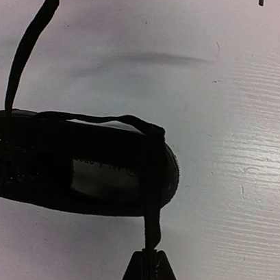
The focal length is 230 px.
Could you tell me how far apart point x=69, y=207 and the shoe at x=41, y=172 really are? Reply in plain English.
The direct distance between point x=69, y=207 and the shoe at x=41, y=172 works out to 1.3 inches.

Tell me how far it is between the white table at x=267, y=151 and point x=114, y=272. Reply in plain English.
The segment joining the white table at x=267, y=151 and point x=114, y=272 has a length of 6.9 inches.

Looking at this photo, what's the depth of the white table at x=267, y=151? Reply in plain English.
From the viewpoint of this photo, the white table at x=267, y=151 is 6.8 inches away.

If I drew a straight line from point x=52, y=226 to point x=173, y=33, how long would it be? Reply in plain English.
In the real scene, point x=52, y=226 and point x=173, y=33 are separated by 8.8 inches, point to point.

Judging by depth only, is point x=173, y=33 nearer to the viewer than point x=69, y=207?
no

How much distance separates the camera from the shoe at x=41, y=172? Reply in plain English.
The camera's distance to the shoe at x=41, y=172 comes out to 6.5 inches.

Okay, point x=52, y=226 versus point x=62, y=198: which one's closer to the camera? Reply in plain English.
Of point x=52, y=226 and point x=62, y=198, the one in front from the camera's view is point x=62, y=198.

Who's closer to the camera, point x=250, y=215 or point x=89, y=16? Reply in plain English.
Of point x=250, y=215 and point x=89, y=16, the lower depth value goes to point x=250, y=215.

